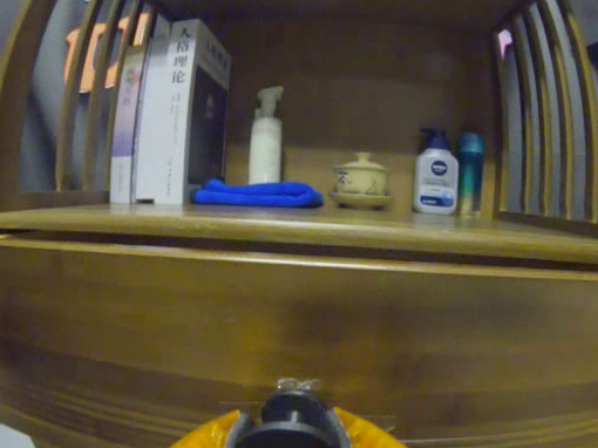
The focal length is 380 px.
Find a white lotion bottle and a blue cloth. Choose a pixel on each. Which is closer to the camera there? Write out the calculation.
White lotion bottle: at (265, 148), depth ≈ 50.3 cm
Blue cloth: at (280, 195), depth ≈ 41.6 cm
Depths: 41.6 < 50.3
Answer: blue cloth
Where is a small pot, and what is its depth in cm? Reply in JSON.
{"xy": [359, 174], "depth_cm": 46.5}
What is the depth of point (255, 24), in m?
0.501
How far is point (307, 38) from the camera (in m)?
0.501
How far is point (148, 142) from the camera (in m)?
0.400
